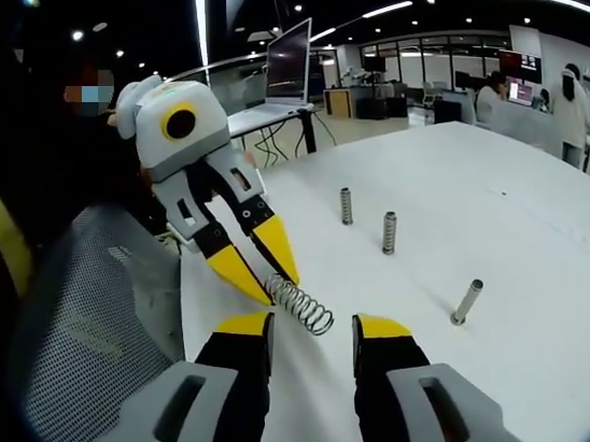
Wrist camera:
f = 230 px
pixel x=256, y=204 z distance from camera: 0.16 m
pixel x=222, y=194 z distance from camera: 0.18 m
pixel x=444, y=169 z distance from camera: 0.44 m
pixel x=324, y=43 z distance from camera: 4.87 m
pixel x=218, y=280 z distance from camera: 0.29 m
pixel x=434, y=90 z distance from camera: 3.90 m
